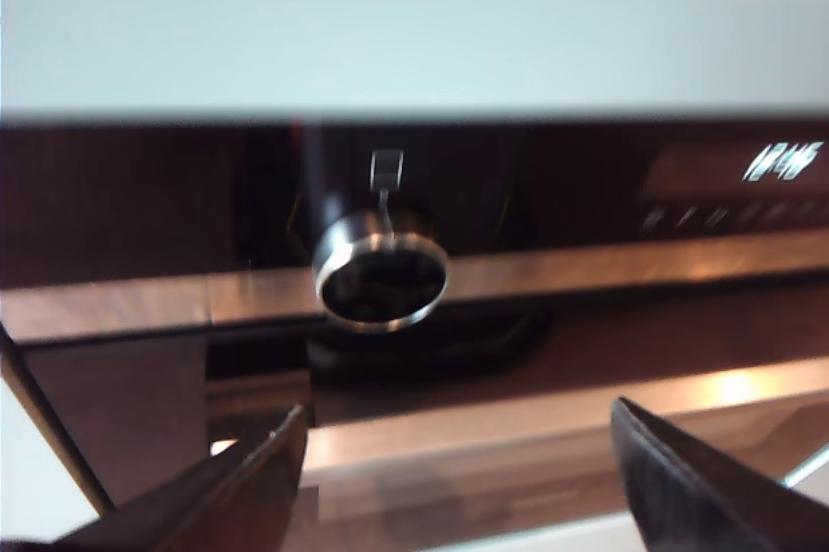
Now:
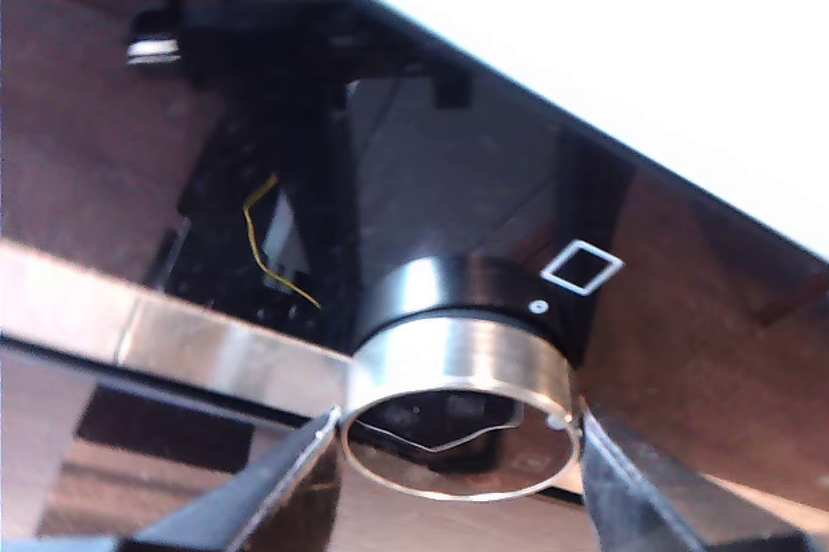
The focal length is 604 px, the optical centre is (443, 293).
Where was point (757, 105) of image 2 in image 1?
[387, 87]
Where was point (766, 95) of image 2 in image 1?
[387, 83]
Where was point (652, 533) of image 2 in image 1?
on the gripper
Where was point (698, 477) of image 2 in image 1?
on the gripper
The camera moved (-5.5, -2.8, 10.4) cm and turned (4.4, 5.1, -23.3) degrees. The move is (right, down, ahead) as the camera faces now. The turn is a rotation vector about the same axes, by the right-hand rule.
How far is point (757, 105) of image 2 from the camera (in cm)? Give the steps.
Match in image 1: (387, 87)
Lens distortion: small
Without the rotation = (387, 87) rotated by (-4.4, -5.1, 23.3) degrees = (411, 119)
Shift in x = 411 - 757 = -346 px
Pixels from centre = 411 - 443 = -32 px
Depth = (focal length * move right - pixels from centre * move ahead) / shift = (604 * (-5.5) - (-32) * 10.4) / (-346) = (-3322 - (-332.8)) / (-346) = -2989.2 / (-346) = 8.6 cm
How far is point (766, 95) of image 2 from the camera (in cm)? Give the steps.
Match in image 1: (387, 83)
Lens distortion: small
Without the rotation = (387, 83) rotated by (-4.4, -5.1, 23.3) degrees = (413, 116)
Shift in x = 413 - 766 = -353 px
Pixels from centre = 413 - 443 = -30 px
Depth = (focal length * move right - pixels from centre * move ahead) / shift = (604 * (-5.5) - (-30) * 10.4) / (-353) = (-3322 - (-312)) / (-353) = -3010 / (-353) = 8.5 cm
